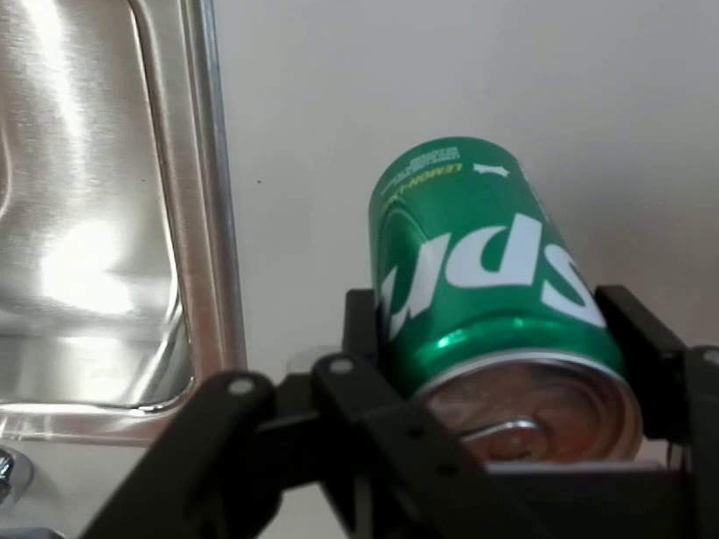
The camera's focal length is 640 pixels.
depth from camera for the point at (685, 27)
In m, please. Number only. 0.276
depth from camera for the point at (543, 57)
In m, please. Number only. 0.287
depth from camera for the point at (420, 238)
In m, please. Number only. 0.156
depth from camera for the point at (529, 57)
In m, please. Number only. 0.287
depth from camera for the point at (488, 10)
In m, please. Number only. 0.276
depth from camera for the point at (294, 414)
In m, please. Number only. 0.118
